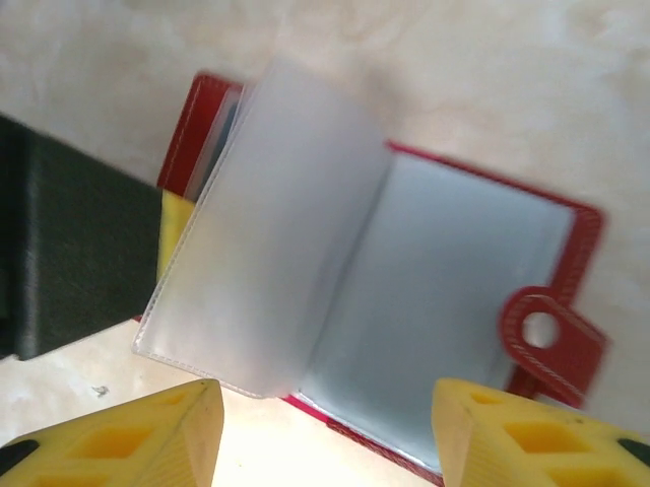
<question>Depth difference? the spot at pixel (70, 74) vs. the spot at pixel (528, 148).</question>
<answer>roughly 48 mm</answer>
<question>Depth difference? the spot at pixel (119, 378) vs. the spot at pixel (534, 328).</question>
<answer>roughly 33 mm</answer>
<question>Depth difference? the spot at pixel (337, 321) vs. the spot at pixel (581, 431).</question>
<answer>roughly 82 mm</answer>
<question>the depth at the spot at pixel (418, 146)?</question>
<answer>roughly 150 mm</answer>
